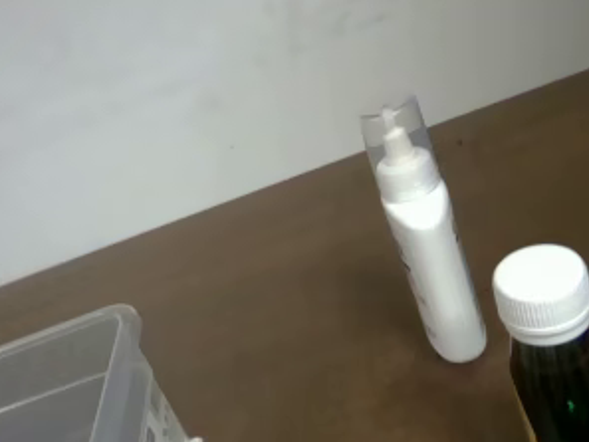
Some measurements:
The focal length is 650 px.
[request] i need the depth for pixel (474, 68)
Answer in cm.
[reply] 59.0 centimetres
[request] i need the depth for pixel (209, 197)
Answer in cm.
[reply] 64.1 centimetres
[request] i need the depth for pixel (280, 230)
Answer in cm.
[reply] 54.8 centimetres
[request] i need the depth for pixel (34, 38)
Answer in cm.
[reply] 56.4 centimetres
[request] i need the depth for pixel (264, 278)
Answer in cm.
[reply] 49.3 centimetres
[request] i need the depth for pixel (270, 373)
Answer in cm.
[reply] 39.2 centimetres
